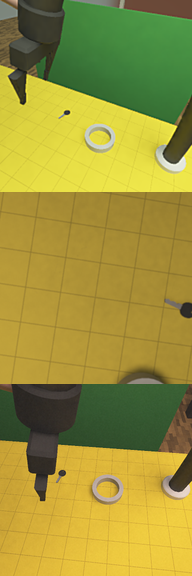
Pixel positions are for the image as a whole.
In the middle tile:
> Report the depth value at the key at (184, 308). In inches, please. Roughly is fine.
17 in
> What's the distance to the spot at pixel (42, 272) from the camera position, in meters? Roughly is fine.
0.39 m
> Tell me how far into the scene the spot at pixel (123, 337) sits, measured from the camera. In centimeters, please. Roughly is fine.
41 cm
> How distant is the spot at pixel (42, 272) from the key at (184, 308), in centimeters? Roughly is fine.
25 cm
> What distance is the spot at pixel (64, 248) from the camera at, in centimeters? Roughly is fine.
40 cm
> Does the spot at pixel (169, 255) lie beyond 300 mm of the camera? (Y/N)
Y
